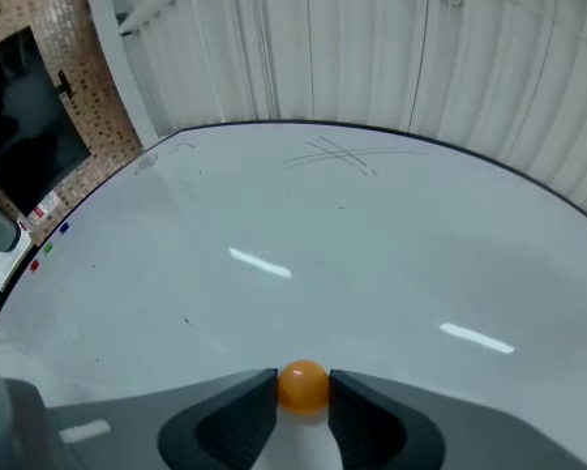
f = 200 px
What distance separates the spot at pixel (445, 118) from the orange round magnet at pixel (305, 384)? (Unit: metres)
About 2.167 m.
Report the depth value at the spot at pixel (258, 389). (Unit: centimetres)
About 7.4 cm.
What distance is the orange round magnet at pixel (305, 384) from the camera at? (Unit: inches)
About 3.4 in.
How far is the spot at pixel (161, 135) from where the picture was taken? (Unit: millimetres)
About 2969 mm.
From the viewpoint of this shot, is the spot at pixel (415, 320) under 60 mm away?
No.
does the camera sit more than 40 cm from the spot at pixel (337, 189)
No.
